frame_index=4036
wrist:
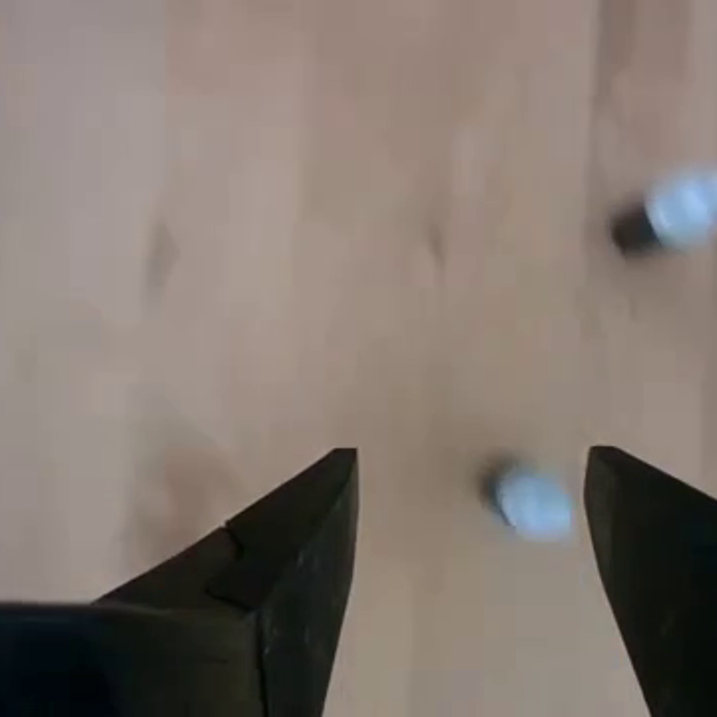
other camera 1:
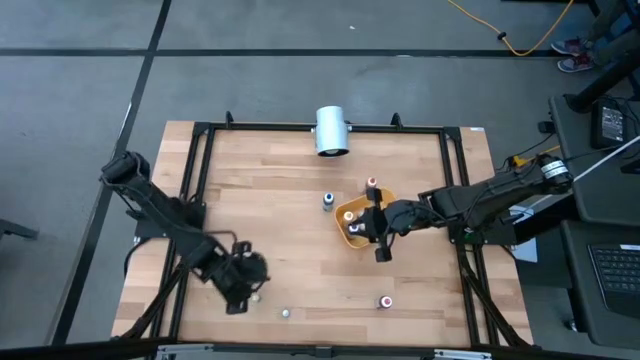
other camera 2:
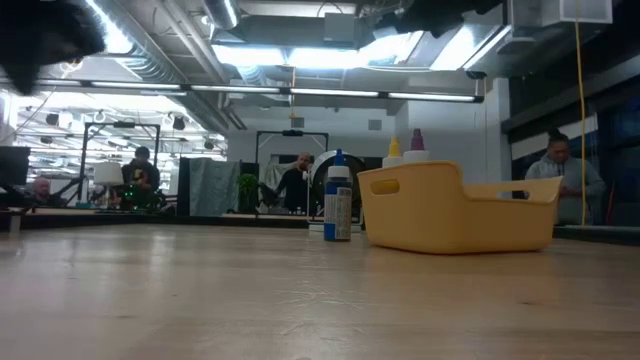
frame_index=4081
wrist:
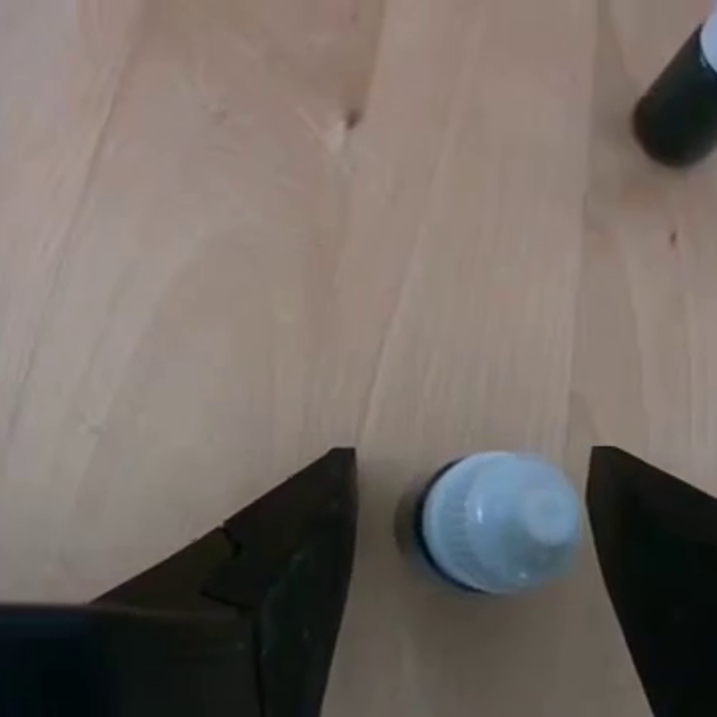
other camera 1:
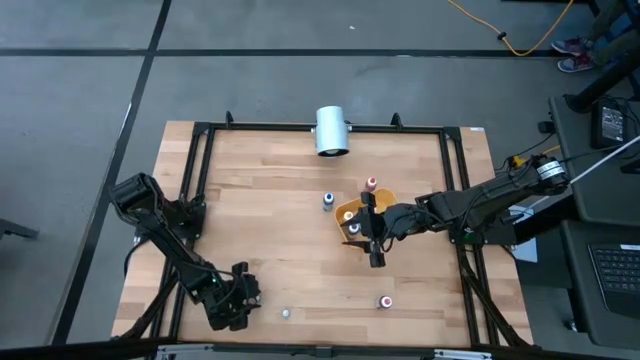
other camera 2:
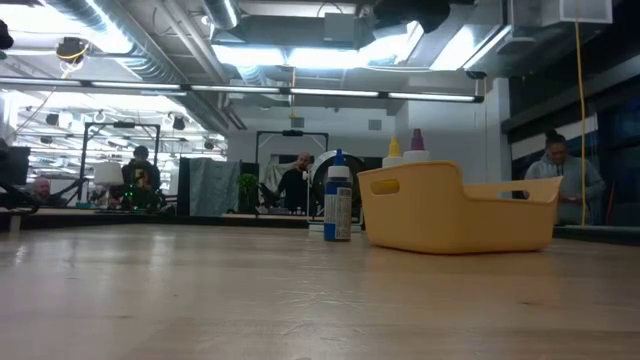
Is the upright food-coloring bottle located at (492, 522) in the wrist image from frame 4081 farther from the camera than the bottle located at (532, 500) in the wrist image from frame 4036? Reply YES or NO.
NO.

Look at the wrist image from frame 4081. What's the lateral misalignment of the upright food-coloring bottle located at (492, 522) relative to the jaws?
Right: 0.1 cm.

